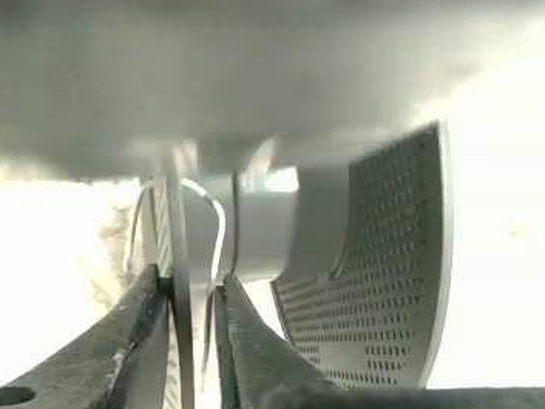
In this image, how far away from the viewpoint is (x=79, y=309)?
0.991 ft

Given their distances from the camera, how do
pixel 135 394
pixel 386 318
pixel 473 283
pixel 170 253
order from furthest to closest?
pixel 473 283
pixel 386 318
pixel 170 253
pixel 135 394

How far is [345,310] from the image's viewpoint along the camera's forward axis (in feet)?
0.71

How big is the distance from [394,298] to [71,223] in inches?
7.71

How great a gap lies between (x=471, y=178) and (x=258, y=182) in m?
0.27

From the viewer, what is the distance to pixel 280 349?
95 mm

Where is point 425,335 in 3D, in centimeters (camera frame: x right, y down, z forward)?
(4.0, 3.4, 16.2)

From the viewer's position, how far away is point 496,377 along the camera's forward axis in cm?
39.1

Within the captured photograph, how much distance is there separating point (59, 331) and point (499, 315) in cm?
27.7

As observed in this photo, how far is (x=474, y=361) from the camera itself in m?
0.39

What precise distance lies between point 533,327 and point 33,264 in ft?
1.05

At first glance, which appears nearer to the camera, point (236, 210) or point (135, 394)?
point (135, 394)

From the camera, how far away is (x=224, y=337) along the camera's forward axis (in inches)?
4.02

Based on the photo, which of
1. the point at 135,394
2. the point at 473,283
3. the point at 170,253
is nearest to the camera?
the point at 135,394

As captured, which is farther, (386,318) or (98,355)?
(386,318)

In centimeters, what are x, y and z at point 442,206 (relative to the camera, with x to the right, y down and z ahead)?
(4.1, 0.0, 15.2)

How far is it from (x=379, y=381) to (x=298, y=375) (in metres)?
0.12

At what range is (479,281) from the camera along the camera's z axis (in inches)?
16.03

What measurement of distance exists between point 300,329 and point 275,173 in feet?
0.33

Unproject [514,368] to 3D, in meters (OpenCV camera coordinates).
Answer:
(0.154, 0.105, 0.399)

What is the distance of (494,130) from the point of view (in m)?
0.45

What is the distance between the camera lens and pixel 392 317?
0.18 meters
